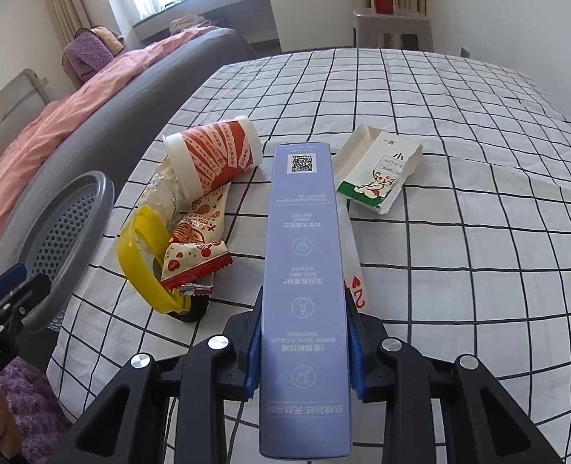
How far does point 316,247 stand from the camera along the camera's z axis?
106mm

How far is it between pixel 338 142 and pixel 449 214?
0.132 m

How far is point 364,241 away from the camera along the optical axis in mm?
184

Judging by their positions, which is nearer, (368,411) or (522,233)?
(368,411)

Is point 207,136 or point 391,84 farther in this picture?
point 391,84

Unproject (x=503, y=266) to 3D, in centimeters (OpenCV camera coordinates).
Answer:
(15.8, 2.6, 14.1)

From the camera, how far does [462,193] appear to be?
0.609 feet

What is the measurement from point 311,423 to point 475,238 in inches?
6.83

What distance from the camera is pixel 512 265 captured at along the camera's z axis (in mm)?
139

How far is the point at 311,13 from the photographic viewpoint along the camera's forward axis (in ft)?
4.503

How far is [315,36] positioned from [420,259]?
2.005 meters

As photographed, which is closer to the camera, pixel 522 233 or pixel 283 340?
pixel 283 340

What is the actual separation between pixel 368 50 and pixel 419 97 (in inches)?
9.04

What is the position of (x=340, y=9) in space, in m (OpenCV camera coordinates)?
(0.346, -1.547, 1.290)

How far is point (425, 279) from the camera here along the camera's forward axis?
0.155m

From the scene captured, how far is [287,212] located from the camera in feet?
0.384

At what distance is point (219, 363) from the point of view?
73 millimetres

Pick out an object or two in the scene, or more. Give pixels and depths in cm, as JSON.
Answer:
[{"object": "long purple box", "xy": [302, 284], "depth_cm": 9.9}]
